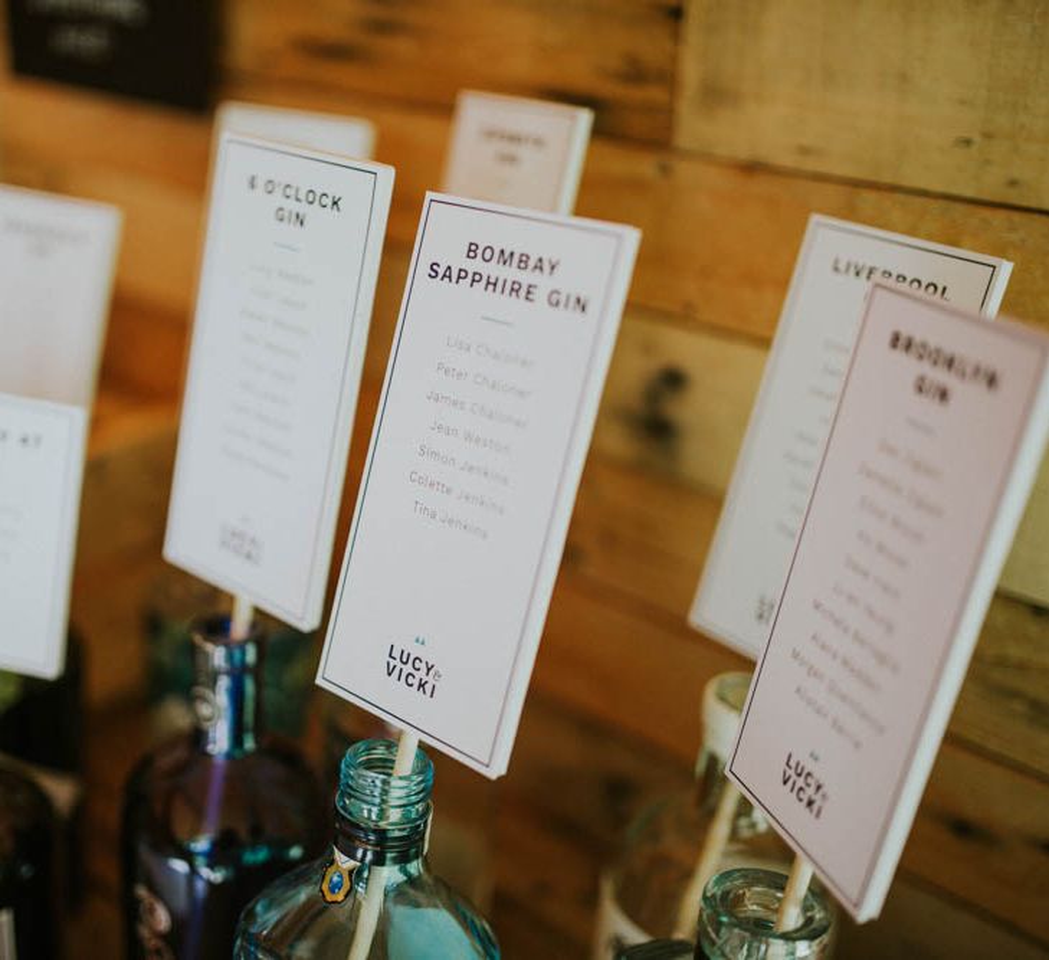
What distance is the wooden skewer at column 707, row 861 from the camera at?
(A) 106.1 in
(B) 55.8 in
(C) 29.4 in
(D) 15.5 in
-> (C) 29.4 in
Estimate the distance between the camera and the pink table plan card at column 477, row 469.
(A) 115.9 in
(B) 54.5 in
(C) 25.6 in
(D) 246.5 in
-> (C) 25.6 in
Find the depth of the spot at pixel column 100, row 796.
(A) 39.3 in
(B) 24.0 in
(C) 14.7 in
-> (A) 39.3 in
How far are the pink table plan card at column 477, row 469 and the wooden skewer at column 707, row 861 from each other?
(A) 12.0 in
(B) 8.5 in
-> (B) 8.5 in
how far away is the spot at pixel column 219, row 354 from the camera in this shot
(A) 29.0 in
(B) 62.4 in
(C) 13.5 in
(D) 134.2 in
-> (A) 29.0 in
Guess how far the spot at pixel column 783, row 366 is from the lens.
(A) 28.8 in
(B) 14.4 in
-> (A) 28.8 in
